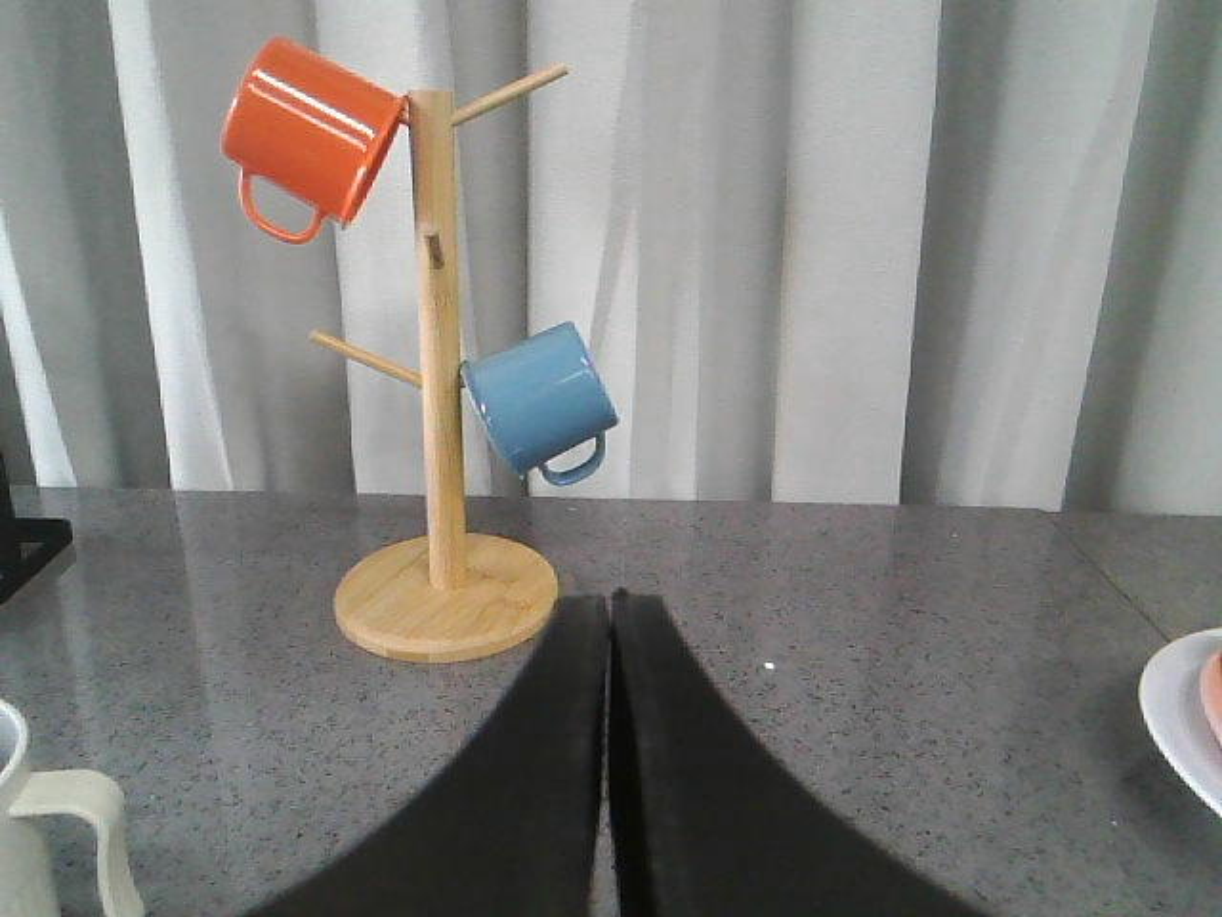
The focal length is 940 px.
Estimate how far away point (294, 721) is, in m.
0.462
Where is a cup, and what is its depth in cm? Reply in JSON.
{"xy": [537, 392], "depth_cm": 49.8}
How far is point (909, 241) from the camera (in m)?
0.627
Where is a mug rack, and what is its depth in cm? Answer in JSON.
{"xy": [451, 593], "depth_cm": 55.5}
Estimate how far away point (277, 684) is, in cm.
48.7
